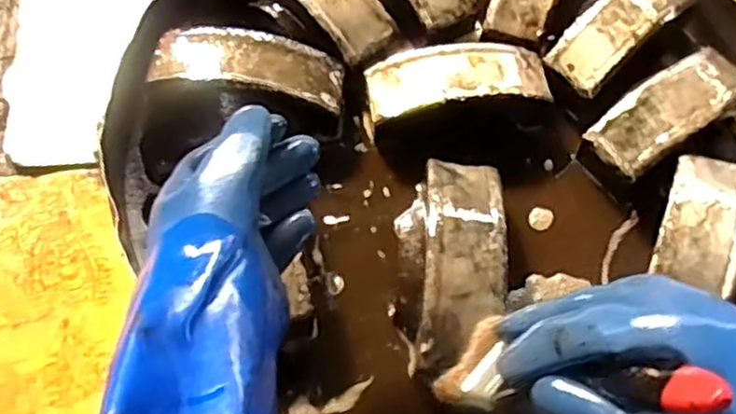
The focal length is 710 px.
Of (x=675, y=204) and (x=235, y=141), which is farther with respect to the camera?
(x=675, y=204)

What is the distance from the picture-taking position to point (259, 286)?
0.367 m

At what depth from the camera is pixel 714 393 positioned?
321mm

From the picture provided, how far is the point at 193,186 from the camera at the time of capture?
37.8 centimetres

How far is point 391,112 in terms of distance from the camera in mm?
603

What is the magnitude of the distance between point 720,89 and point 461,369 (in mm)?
348

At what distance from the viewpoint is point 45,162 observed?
3.453ft

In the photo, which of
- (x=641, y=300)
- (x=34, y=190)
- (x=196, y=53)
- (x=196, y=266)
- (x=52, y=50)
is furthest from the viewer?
(x=52, y=50)

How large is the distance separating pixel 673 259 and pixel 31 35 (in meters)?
1.037

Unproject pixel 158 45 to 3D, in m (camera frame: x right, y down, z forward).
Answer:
(-0.183, -0.142, 0.620)

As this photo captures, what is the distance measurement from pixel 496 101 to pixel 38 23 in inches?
34.36

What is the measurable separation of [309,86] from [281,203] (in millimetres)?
174

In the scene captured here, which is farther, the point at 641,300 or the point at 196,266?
the point at 641,300

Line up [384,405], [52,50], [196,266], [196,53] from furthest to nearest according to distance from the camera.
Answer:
[52,50] > [196,53] > [384,405] > [196,266]

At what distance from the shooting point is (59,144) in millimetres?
1069

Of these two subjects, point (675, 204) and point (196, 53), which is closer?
point (675, 204)

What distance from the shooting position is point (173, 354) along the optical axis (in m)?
0.306

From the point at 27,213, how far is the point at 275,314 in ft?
2.549

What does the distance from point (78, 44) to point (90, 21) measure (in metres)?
0.054

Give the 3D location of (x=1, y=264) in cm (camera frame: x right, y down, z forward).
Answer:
(-50.2, 7.8, 98.4)

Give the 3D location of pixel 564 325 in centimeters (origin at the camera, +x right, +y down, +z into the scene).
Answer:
(10.7, 6.4, 38.4)

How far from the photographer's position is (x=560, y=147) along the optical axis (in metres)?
0.646

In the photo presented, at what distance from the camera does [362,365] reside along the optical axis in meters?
0.549
